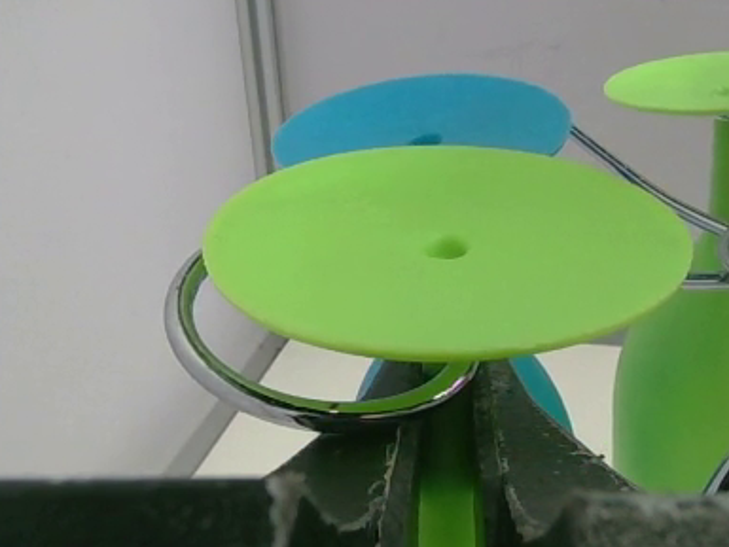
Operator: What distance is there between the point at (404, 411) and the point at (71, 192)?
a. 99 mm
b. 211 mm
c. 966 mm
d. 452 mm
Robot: d
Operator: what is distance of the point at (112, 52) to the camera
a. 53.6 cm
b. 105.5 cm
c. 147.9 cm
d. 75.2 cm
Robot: a
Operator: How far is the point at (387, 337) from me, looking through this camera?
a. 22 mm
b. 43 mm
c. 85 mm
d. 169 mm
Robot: c
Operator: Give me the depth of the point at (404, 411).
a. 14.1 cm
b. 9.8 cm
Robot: b
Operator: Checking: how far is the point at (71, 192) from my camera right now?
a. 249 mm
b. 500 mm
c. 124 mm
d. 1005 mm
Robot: b
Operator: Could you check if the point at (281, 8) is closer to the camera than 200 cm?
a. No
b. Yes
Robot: b
